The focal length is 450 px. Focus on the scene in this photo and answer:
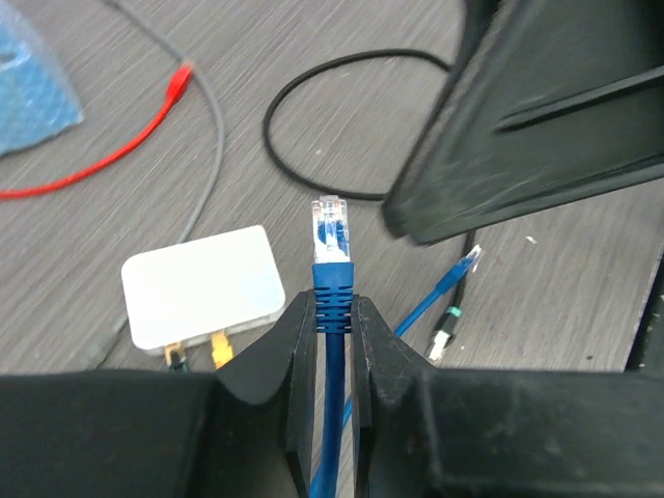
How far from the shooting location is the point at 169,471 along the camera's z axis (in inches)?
1.24

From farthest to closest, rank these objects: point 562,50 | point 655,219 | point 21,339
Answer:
point 655,219 > point 21,339 > point 562,50

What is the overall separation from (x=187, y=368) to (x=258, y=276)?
0.256 ft

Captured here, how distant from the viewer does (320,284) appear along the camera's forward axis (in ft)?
0.453

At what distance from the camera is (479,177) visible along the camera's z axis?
0.111 meters

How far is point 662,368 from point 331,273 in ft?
1.019

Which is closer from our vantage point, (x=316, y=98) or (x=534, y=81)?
(x=534, y=81)

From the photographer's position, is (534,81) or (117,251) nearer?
(534,81)

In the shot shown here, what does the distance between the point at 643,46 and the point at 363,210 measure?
0.270 metres

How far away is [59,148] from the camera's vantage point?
0.396 metres

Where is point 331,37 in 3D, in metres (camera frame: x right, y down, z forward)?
(-0.001, -0.217, 0.459)

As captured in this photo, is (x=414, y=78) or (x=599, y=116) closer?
(x=599, y=116)

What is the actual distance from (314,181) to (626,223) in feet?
0.871

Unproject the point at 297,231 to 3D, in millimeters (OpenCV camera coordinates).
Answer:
(-28, -14, 363)

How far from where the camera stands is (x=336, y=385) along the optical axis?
135 mm

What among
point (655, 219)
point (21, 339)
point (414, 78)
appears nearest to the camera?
point (21, 339)

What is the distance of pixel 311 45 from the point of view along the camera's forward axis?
0.454 m

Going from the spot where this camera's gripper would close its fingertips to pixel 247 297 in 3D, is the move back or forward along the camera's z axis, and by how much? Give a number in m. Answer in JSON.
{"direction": "forward", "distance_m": 0.165}

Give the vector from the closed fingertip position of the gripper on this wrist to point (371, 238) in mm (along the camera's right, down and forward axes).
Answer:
(33, -27, 212)

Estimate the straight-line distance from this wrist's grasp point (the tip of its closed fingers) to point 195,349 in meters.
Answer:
0.206

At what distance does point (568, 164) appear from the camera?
0.111m

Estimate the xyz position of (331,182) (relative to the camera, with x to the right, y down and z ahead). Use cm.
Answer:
(0.0, -5.7, 38.4)

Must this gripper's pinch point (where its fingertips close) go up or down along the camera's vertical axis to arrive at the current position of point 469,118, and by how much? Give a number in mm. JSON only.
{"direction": "up", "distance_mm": 51}

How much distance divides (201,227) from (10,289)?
0.148m

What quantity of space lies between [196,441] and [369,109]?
1.353 ft

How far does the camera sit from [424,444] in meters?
0.036

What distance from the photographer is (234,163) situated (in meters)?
0.391
